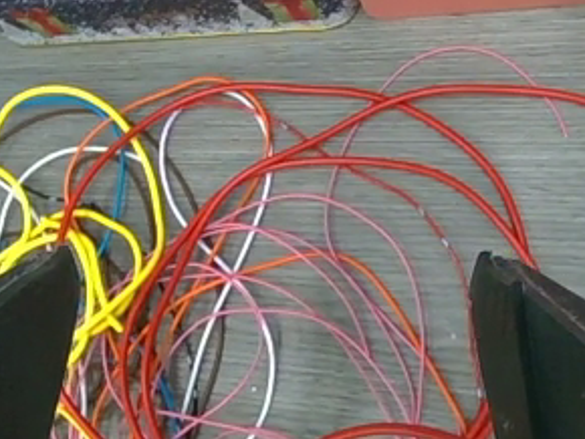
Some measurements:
### Which is nearer in depth, the point at (x=321, y=133) or the point at (x=13, y=433)?
The closer one is the point at (x=13, y=433).

### Which is nearer in depth, the point at (x=557, y=145) or the point at (x=206, y=127)?
The closer one is the point at (x=557, y=145).

### What's the as-the-crow-flies distance from the point at (x=295, y=141) to the point at (x=335, y=93)?
They're about 2.5 centimetres apart.

### How far does the point at (x=295, y=141) lie from the point of view of this shot?
About 31.0 centimetres from the camera.

### What's the depth of the point at (x=434, y=252) in this frame?
Its depth is about 28.5 centimetres.

### Could you check if the point at (x=335, y=93) is closer to the camera than 13 centimetres?
No

